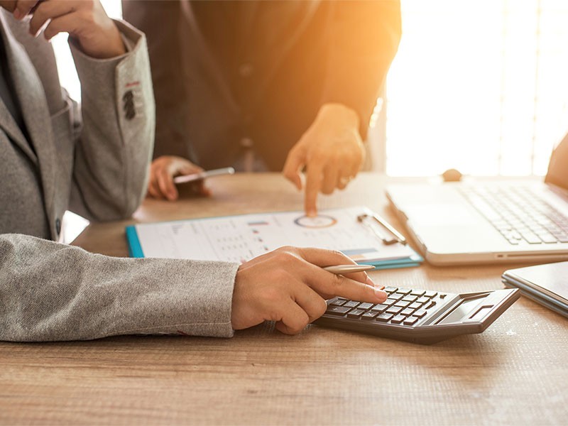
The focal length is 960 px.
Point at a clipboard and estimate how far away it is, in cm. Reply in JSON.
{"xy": [272, 236], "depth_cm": 102.9}
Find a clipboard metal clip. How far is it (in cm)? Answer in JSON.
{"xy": [384, 226], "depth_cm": 104.4}
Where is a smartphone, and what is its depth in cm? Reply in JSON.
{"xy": [204, 175], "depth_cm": 126.4}
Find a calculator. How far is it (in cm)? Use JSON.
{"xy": [420, 314], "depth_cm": 79.9}
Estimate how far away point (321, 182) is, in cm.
117.6
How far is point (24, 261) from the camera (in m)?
0.828
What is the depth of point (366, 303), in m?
0.827
